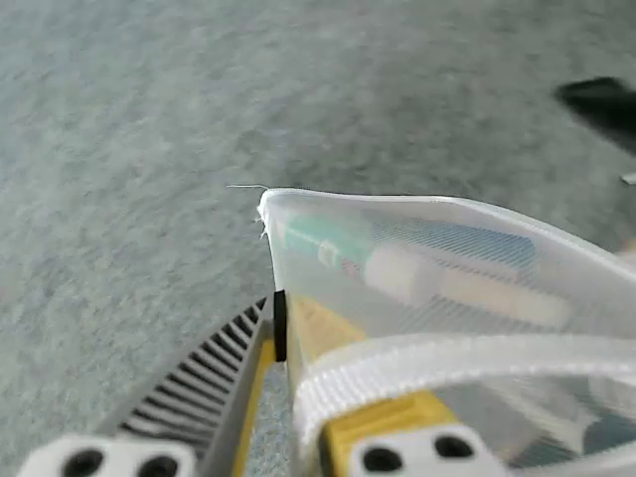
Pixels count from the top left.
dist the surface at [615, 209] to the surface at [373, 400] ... 305mm
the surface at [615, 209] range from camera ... 301mm
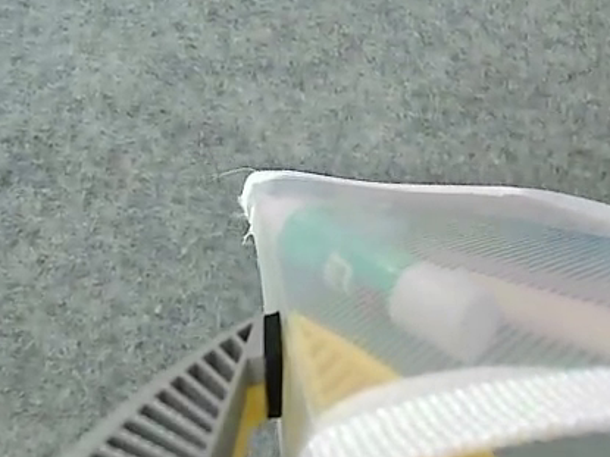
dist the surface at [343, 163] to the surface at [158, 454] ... 226mm
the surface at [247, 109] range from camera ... 303mm
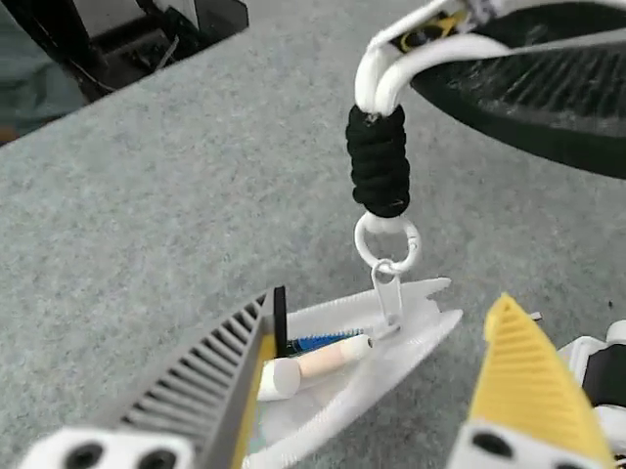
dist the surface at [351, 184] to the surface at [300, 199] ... 52mm
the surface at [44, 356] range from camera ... 347mm
